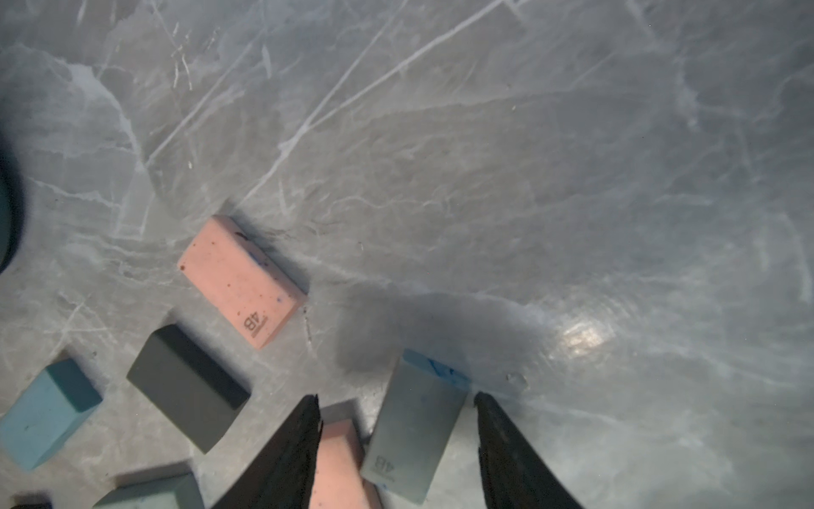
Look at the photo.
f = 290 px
Lining up the fingers on the grey eraser located at (413, 432) means moving them 5 mm right and 12 mm down.
The pink eraser located at (339, 463) is positioned to the gripper's left.
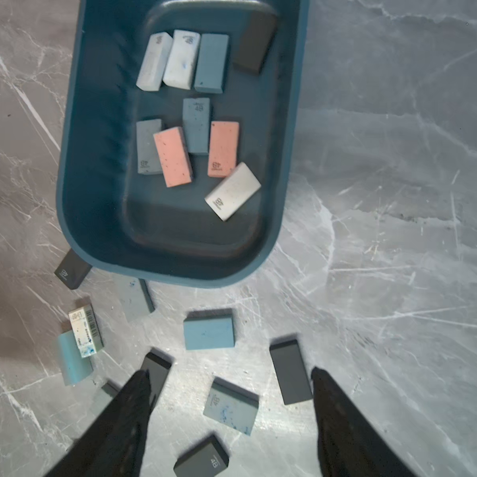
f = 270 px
Lining up the fingers on the black eraser means moving them 18 mm right and 121 mm up.
The storage box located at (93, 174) is positioned to the gripper's left.
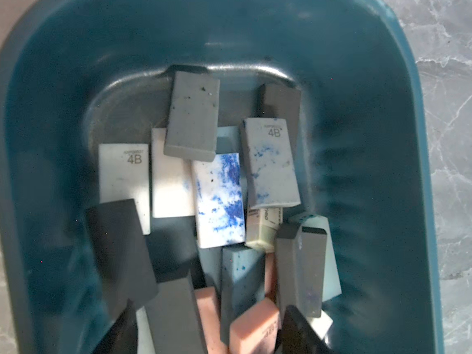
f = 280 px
Lining up the fingers on the storage box located at (374, 178) means moving them 83 mm right and 18 mm up.
